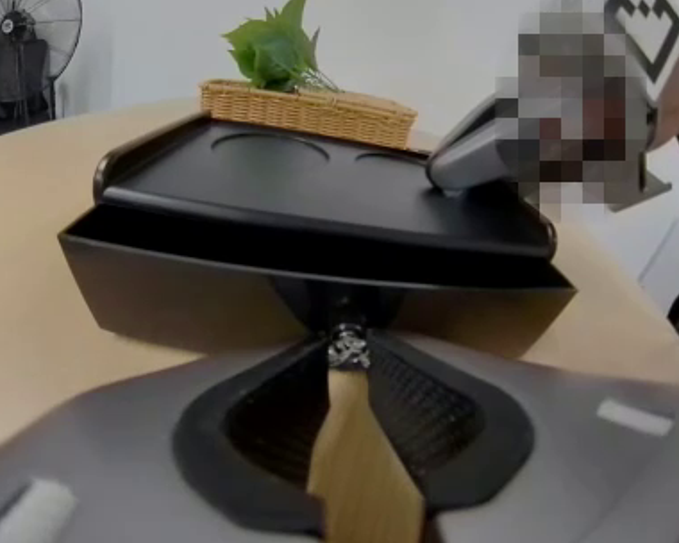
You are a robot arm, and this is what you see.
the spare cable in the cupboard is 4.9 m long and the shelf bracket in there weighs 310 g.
What's the z-distance of point (174, 133) from the camera?
Around 5.5 inches

Quick one: depth of point (138, 154)?
Around 4.3 inches

Between point (424, 395) and the spot at (347, 347), which is further from where the shot was taken?
The spot at (347, 347)

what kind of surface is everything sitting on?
a light tan tabletop

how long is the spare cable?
4.9 m

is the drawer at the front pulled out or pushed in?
pulled out a bit

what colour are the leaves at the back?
the leaves are green.

